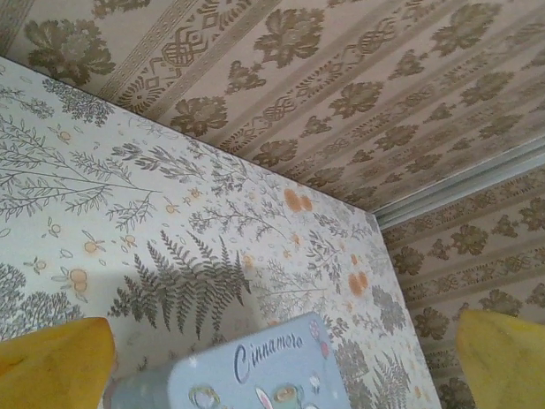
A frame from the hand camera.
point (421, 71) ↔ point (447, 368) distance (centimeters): 59.7
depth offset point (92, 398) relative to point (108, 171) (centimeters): -21.5
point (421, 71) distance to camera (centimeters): 41.7
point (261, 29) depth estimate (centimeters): 31.8
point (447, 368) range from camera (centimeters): 69.3
